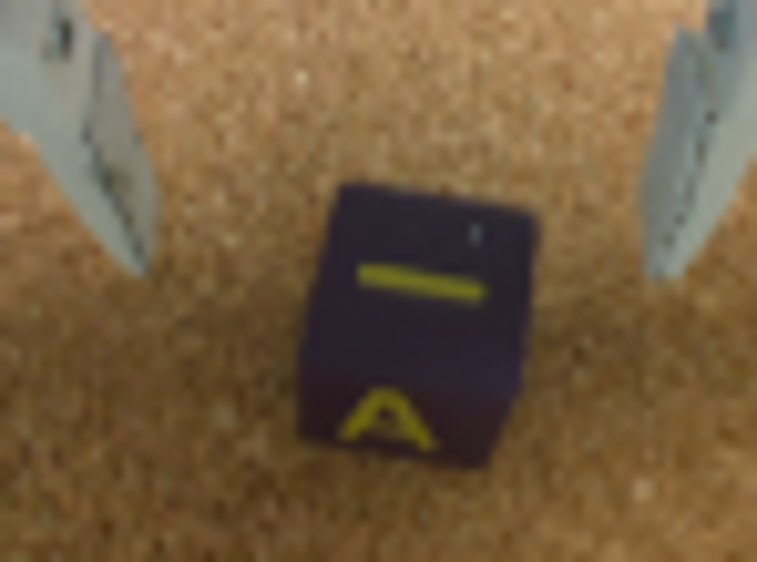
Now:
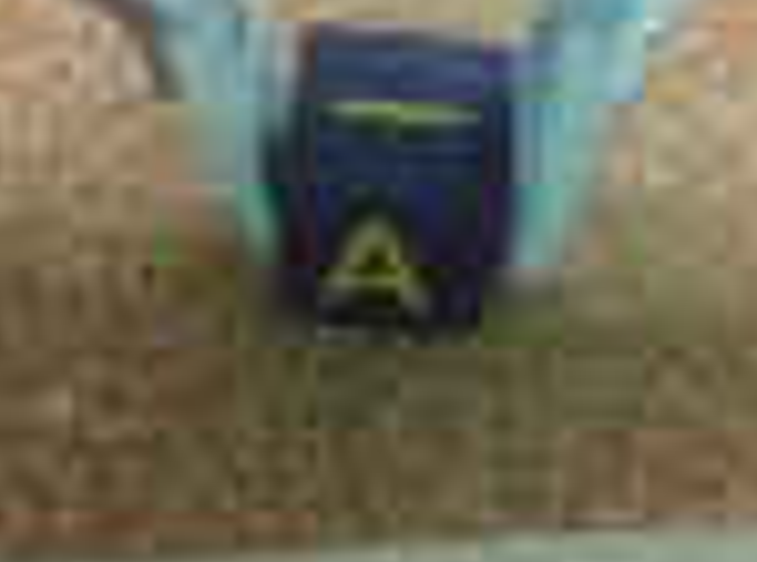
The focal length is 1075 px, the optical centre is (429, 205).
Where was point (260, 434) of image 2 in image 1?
out of view
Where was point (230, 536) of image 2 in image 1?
out of view
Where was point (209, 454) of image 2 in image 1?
out of view
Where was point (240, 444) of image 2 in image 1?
out of view
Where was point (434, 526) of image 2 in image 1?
out of view
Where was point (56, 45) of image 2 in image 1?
out of view
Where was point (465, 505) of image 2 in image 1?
out of view
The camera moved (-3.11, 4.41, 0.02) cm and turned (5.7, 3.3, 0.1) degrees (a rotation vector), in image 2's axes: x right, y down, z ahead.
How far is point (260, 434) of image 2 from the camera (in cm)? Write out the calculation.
Match in image 1: out of view, so can't triangulate
Estimated depth ~ 16.7 cm
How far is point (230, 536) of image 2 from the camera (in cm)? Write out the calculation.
Match in image 1: out of view, so can't triangulate
Estimated depth ~ 15.7 cm
